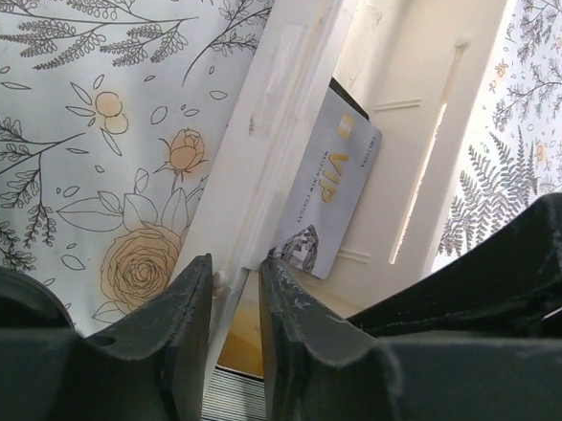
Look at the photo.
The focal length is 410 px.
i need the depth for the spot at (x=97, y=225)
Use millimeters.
162mm
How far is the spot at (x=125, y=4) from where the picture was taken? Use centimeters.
16.0cm
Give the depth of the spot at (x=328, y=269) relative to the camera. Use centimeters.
21.8cm
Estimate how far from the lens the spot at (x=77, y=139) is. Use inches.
6.1in
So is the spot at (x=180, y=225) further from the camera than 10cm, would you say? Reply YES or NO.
YES
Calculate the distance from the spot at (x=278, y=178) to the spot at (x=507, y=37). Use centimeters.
28.7cm
